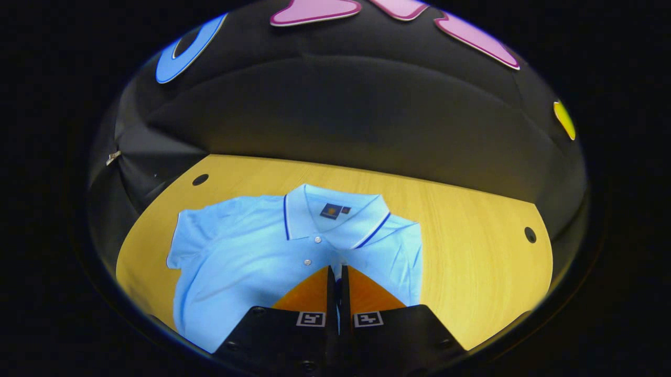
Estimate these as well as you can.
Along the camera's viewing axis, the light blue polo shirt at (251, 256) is 0.197 metres out.
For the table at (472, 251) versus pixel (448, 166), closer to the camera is the table at (472, 251).
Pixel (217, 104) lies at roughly 0.247 metres from the camera.
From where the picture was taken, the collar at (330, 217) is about 0.260 metres away.
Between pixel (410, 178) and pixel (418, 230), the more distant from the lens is pixel (410, 178).
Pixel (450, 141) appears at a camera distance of 0.228 metres.
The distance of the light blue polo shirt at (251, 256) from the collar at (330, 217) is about 0.137 metres.
